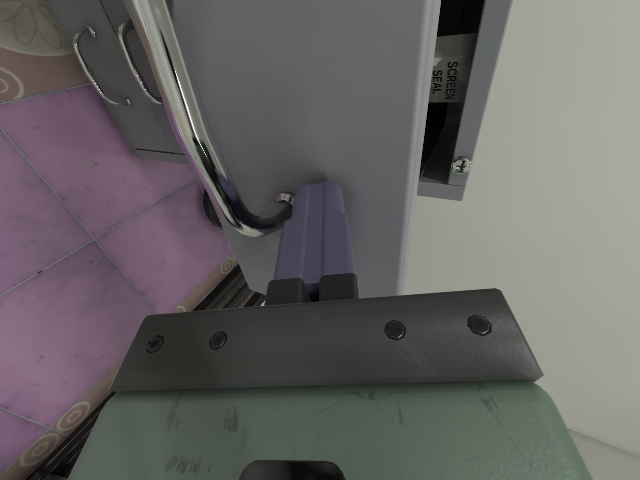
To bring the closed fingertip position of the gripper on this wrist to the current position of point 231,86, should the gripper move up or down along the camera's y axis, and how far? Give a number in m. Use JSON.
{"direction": "up", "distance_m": 0.055}

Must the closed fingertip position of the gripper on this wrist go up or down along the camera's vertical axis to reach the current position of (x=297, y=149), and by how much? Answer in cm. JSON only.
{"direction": "up", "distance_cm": 2.9}

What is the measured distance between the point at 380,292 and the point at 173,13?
14.6 cm

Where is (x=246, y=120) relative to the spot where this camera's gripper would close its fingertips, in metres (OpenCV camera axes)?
(-0.037, -0.044, -0.005)

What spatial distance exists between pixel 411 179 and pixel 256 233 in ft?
0.229

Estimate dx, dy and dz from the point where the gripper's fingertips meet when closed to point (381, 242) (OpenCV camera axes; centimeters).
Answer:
(2.9, 1.4, 0.3)

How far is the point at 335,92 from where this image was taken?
0.324ft

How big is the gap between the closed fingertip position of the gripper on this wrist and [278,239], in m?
0.052

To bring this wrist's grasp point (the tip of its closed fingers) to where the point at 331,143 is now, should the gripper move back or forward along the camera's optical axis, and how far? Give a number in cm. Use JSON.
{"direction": "back", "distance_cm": 1.8}

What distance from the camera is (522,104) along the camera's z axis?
607 millimetres

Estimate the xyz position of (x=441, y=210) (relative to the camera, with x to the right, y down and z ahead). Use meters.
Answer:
(0.390, -0.095, 0.856)

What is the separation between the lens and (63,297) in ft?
1.911

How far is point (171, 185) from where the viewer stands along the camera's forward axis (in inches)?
29.39

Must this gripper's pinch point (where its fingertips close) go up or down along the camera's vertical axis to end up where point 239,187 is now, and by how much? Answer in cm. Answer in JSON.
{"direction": "up", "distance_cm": 1.9}

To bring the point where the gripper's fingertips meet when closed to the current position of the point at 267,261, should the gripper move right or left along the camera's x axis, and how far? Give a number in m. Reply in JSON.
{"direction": "left", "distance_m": 0.041}

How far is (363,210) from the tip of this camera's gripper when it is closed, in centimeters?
1.9

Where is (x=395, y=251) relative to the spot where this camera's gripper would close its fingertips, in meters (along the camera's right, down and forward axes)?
(0.036, 0.018, 0.002)

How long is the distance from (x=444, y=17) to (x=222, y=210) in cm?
45.6

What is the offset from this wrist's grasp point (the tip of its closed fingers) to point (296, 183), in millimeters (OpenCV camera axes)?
(-14, -16, 5)

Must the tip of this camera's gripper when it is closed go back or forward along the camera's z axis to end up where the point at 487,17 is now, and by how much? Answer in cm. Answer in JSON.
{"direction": "forward", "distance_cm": 10.5}
